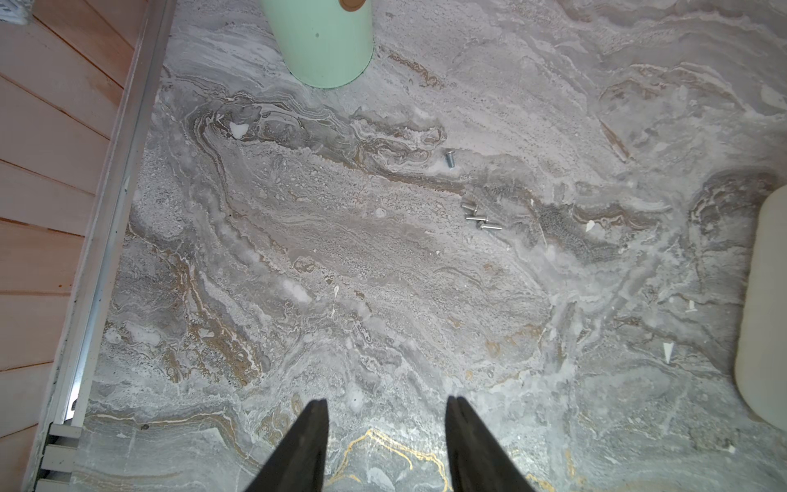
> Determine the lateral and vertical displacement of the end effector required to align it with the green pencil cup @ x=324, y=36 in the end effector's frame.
57 millimeters to the left, 138 millimeters up
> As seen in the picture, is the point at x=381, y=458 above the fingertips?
no
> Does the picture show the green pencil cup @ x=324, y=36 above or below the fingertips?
above
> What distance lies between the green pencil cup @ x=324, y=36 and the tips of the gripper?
approximately 284 millimeters
